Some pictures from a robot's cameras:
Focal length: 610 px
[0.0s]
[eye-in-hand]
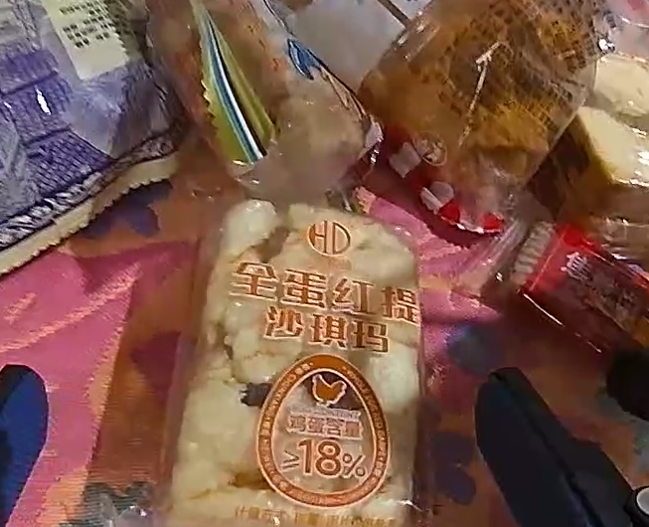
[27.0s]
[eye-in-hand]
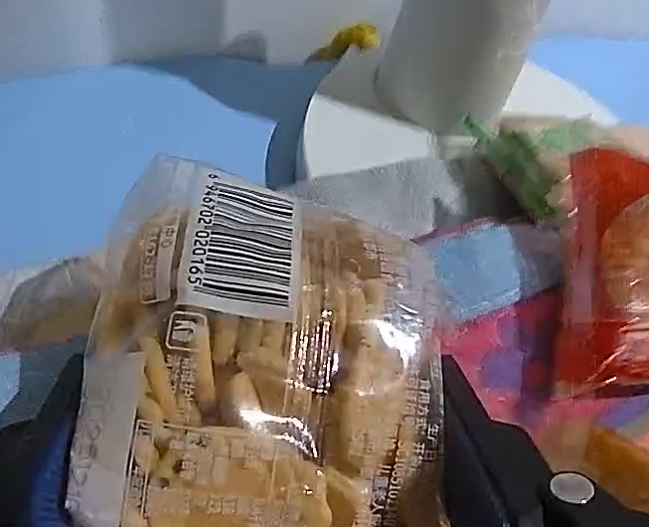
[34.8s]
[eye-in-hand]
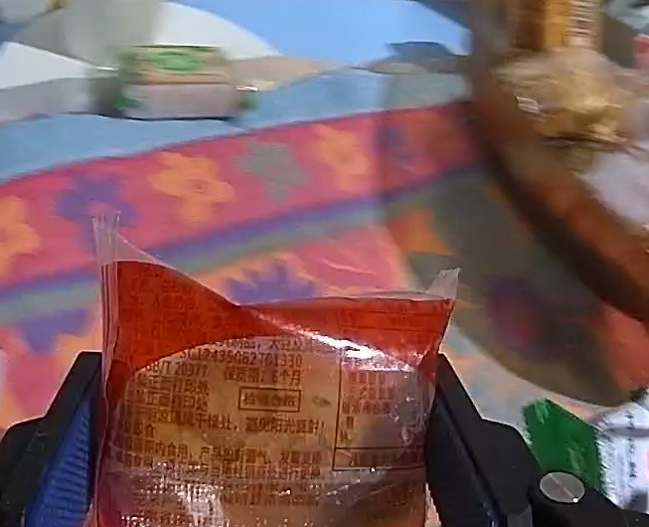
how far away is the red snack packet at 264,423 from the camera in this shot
10.0 centimetres
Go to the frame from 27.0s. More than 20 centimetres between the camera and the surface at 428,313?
no
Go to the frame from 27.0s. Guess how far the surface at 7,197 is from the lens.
17.9 centimetres
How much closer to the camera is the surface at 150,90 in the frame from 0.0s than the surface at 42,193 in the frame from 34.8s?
6.2 centimetres
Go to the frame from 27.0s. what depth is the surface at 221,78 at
23.8 centimetres
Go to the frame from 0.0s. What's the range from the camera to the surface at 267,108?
11.5 centimetres
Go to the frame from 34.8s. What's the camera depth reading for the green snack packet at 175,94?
23.5 centimetres
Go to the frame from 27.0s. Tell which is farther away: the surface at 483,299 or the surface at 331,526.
the surface at 483,299
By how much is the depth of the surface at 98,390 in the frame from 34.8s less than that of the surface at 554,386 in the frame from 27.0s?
5.3 centimetres
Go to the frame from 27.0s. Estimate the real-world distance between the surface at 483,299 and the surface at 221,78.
14.4 centimetres
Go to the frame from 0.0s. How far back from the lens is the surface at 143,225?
16.5 centimetres
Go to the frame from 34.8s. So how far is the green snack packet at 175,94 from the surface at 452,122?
16.1 centimetres
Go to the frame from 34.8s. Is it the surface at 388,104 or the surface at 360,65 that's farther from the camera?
the surface at 360,65
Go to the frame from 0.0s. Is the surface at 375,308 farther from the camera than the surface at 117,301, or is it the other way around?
the surface at 117,301
